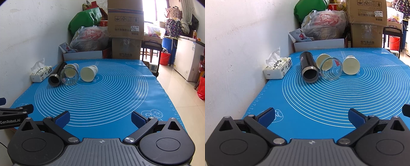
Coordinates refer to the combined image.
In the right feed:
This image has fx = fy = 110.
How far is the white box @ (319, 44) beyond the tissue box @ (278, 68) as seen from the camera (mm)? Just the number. 302
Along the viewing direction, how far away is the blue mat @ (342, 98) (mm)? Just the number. 319
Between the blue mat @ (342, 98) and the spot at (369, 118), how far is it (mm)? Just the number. 235
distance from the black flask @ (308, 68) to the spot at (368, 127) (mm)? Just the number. 327
